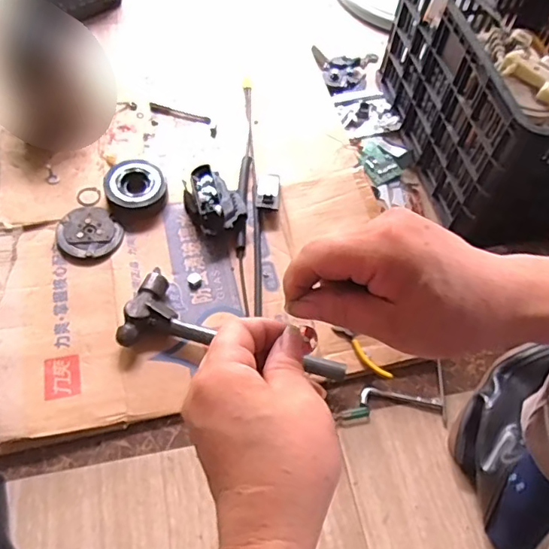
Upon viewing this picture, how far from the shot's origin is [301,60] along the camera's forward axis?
45.38 inches

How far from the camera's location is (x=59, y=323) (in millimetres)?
800

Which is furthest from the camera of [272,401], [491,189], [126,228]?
[126,228]

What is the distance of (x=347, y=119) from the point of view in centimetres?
107.2

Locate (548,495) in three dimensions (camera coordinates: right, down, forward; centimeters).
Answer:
(31.1, 25.1, 60.0)

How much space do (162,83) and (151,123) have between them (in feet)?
0.342

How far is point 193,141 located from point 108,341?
1.423 feet

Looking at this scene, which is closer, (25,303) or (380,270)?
(380,270)

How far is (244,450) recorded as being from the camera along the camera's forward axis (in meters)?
0.240

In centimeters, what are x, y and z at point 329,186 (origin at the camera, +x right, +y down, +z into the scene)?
(9.8, -15.7, 94.9)

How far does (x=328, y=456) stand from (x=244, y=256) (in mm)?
648

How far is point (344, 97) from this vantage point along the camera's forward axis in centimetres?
109.1

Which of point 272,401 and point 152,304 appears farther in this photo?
point 152,304

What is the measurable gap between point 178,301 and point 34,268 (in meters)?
0.239

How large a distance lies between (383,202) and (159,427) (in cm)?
55.8

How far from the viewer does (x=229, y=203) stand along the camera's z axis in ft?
2.875

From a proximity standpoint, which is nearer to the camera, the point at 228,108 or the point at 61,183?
the point at 61,183

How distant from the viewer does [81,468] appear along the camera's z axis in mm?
709

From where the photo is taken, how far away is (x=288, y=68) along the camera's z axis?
3.726 ft

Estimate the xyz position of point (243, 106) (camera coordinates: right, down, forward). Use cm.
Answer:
(-6.3, -34.0, 107.0)

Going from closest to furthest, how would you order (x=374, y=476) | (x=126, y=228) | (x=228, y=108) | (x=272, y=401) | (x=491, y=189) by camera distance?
(x=272, y=401)
(x=374, y=476)
(x=491, y=189)
(x=126, y=228)
(x=228, y=108)

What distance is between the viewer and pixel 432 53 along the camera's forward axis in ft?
3.019

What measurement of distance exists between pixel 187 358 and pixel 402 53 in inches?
28.56
